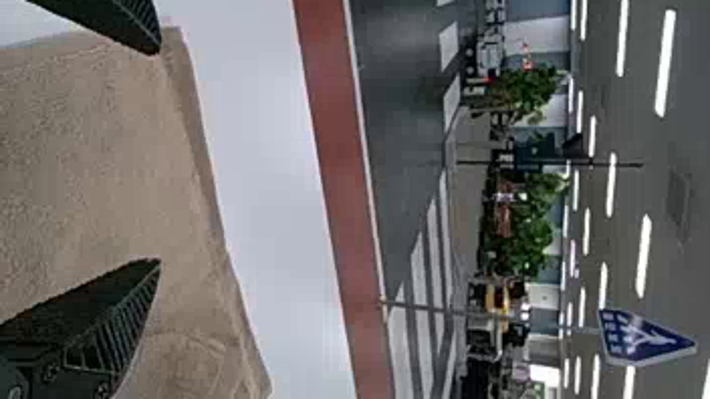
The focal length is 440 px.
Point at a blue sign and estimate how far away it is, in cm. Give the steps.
Position in the image: (640, 343)
Edge pixels: (602, 337), (686, 337)
Size in pixels = 686 - 602 = 84 px
Actual size ~ 56.1 cm
Depth = focal length * actual size / size in pixels = 440 * 56.1 / 84 = 293.9 cm
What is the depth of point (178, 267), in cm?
31.1
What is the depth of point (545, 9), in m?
13.47
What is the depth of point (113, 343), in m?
0.18
